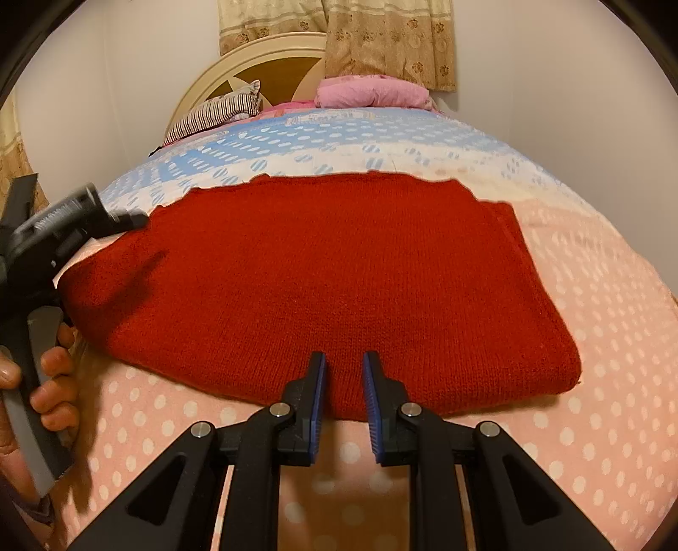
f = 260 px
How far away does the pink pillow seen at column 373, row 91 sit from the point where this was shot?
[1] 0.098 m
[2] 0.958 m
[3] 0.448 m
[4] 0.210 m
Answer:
2
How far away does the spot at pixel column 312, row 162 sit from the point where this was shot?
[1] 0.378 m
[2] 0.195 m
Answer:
1
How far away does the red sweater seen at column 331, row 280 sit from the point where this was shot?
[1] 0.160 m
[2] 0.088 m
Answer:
1
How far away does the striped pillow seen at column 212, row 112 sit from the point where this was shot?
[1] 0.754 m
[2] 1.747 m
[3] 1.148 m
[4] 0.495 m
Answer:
3
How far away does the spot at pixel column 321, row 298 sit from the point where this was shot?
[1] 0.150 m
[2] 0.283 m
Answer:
1
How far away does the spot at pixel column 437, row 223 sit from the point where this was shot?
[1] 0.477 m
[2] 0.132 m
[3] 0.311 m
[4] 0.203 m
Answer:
4
